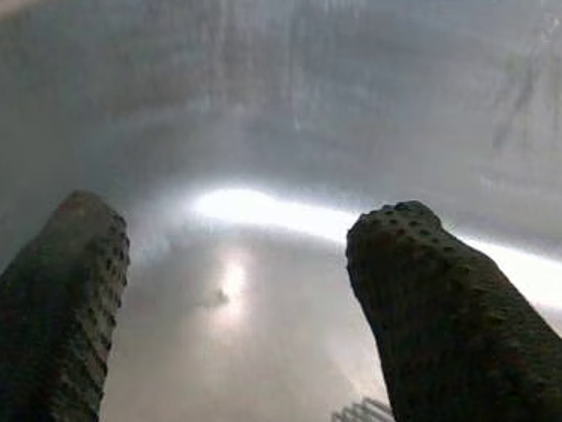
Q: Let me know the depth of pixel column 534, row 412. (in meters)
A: around 0.064 m
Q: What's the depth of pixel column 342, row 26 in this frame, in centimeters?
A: around 29.7 cm
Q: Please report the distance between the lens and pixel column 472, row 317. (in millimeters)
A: around 74 mm
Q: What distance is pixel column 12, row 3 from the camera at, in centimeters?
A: around 24.8 cm
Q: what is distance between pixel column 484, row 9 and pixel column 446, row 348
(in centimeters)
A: around 24.0 cm
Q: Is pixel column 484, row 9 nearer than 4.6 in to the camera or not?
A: no
